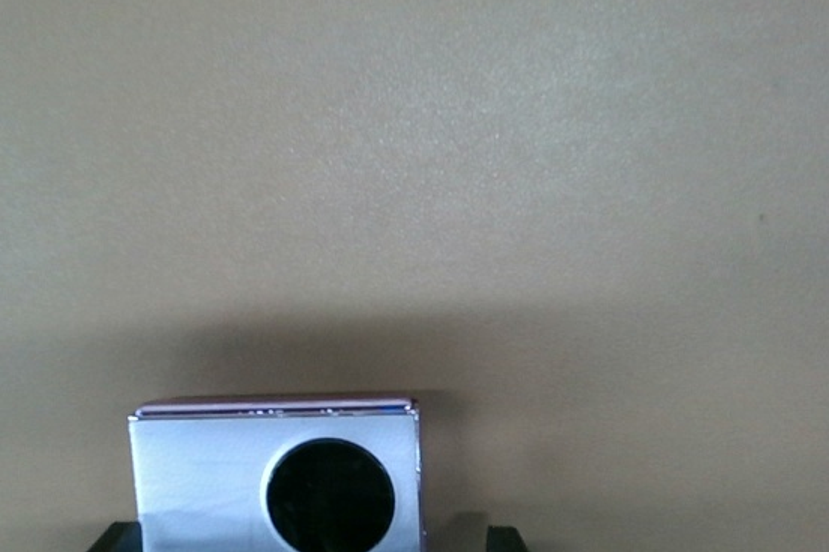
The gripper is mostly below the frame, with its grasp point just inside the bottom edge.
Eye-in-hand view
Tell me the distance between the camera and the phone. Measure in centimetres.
14.4 cm
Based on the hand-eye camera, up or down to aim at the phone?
up
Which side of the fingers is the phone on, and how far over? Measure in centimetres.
0.8 cm left
